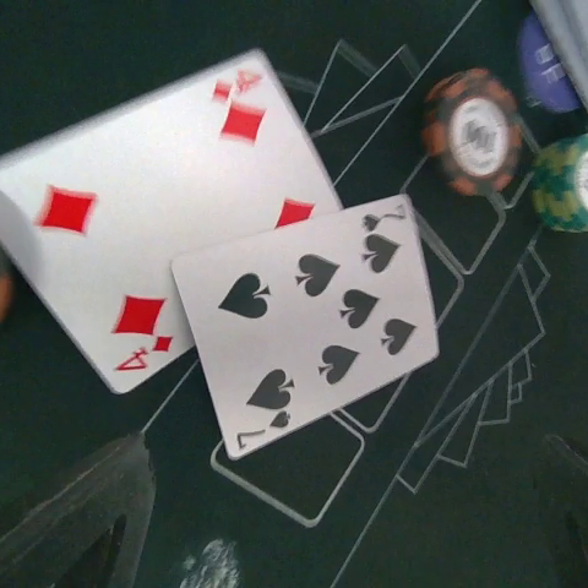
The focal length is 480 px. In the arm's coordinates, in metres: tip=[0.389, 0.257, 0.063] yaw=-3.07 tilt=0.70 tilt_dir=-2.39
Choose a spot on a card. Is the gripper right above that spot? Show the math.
Card: at (309, 312)
Where the gripper would land: (242, 403)
Error right in the picture ~ 0.022 m
Error up in the picture ~ 0.026 m
Picture right, in the arm's axes = (cos(yaw), sin(yaw)) = (cos(-3.07), sin(-3.07)) = (-0.997, -0.072)
Picture up, in the arm's axes = (-sin(yaw), cos(yaw)) = (0.072, -0.997)
Move = error right * picture right + error up * picture up = 0.022 * (-0.997, -0.072) + 0.026 * (0.072, -0.997) = (-0.020, -0.028) m
Goal = tip + move = (0.389, 0.257) + (-0.020, -0.028) = (0.369, 0.229) m
Length of the move = sqrt((-0.020)**2 + (-0.028)**2) = 0.034 m
Lined up (within 0.02 m)? 0.034 >= 0.02, so no
